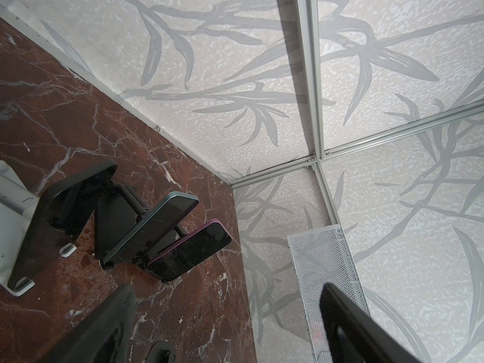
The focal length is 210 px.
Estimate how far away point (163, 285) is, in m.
0.414
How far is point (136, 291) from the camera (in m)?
0.354
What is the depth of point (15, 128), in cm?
26.0
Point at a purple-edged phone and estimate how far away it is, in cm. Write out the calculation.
Location: (188, 251)
Opposite edges: (154, 273), (224, 228)
Size in the image = sqrt((224 - 154)^2 + (273 - 228)^2) = 83 px
Physical size ≈ 14.8 cm
Depth = focal length * physical size / size in the image = 210 * 14.8 / 83 = 37.4 cm
